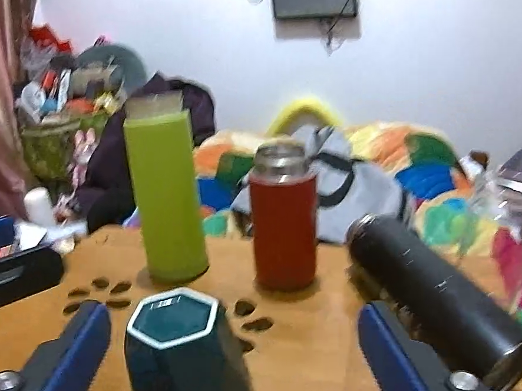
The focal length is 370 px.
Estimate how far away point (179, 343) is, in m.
0.152
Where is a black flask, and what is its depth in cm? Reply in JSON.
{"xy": [440, 292], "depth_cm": 21.4}
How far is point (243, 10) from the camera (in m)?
1.666
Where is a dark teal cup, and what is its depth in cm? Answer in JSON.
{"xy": [190, 381], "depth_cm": 15.5}
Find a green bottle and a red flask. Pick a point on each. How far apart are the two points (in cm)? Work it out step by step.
Green bottle: at (166, 198), depth: about 33.7 cm
Red flask: at (284, 228), depth: about 31.1 cm
Offset across the image: about 10.9 cm
Depth offset = 33.7 - 31.1 = 2.6 cm
Straight-line distance = sqrt(offset across the image^2 + depth offset^2) = sqrt(10.9^2 + 2.6^2) = 11.2 cm
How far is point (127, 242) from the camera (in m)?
0.466
